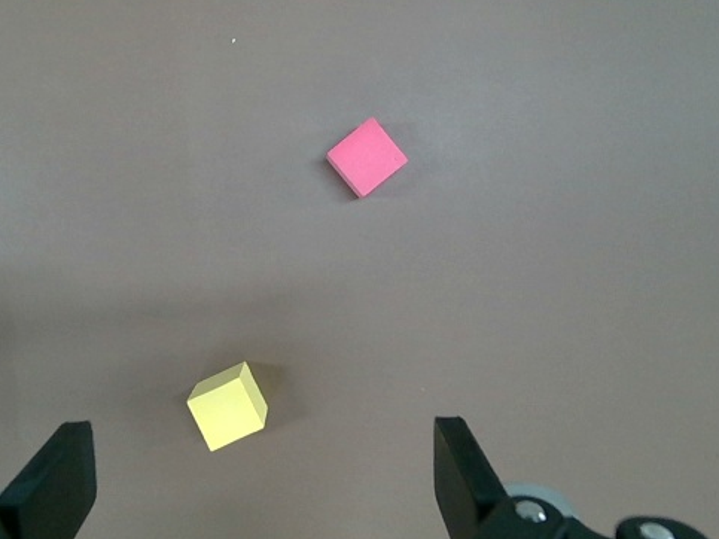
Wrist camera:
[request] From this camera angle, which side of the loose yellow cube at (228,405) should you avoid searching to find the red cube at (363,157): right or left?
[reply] Left
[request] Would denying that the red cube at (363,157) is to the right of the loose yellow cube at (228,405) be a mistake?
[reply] Yes
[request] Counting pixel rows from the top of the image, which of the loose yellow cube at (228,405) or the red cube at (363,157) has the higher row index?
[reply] The loose yellow cube
